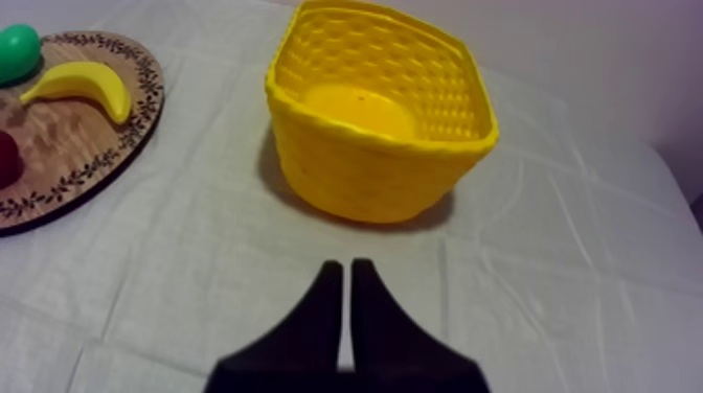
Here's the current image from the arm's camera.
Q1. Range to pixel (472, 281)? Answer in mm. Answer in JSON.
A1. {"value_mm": 327}

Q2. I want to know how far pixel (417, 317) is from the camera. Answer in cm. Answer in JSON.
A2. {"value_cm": 29.2}

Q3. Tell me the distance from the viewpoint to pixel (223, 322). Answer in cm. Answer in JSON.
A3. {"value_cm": 24.7}

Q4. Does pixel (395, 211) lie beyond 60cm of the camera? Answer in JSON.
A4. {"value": false}

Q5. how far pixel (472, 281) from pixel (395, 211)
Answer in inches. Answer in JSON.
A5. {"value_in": 3.5}

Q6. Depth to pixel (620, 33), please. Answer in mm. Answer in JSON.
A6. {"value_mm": 537}

